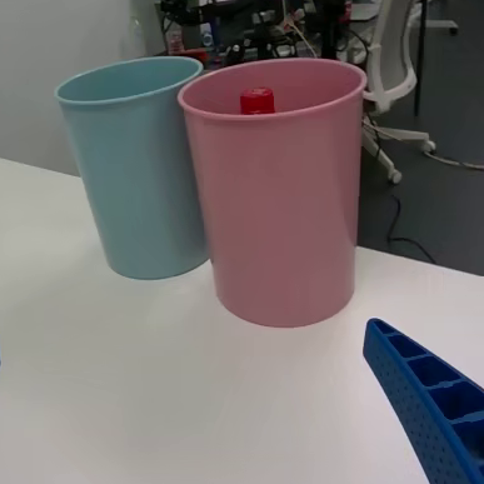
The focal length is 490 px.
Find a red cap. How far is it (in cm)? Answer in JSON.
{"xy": [253, 100], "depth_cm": 44.6}
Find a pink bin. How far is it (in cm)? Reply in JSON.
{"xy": [280, 211], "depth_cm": 41.1}
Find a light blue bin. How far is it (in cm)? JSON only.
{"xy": [128, 139], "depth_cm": 48.9}
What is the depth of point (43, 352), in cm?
50.1
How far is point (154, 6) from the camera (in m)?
2.158
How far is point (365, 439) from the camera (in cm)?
36.5
